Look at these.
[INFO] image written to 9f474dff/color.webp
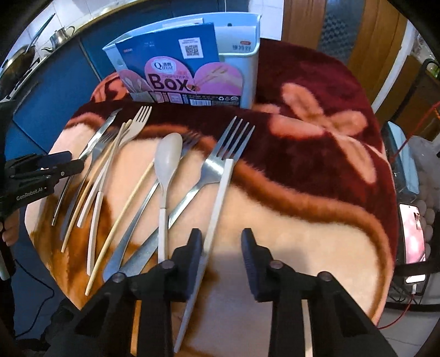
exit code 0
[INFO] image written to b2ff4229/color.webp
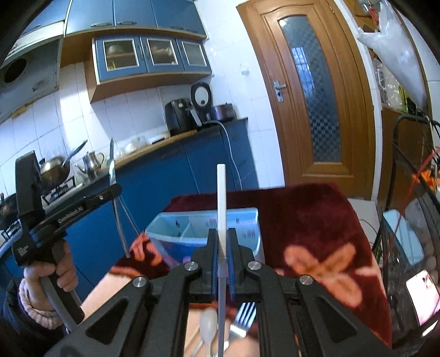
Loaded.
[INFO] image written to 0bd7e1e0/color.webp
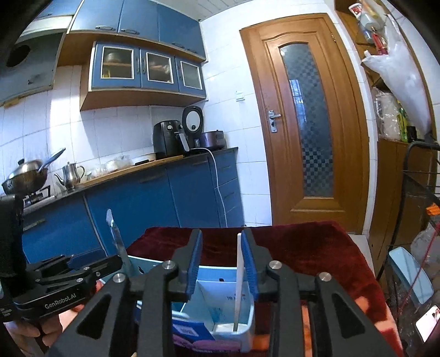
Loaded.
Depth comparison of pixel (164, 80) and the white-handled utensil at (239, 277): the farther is pixel (164, 80).
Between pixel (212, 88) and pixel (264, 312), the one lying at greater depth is pixel (212, 88).
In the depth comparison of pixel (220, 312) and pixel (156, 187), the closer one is pixel (220, 312).
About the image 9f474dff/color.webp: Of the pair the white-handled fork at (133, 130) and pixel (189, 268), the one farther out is the white-handled fork at (133, 130).
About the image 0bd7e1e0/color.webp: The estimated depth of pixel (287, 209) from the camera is 1.351 m.
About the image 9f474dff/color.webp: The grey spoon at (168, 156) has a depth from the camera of 0.144 m.
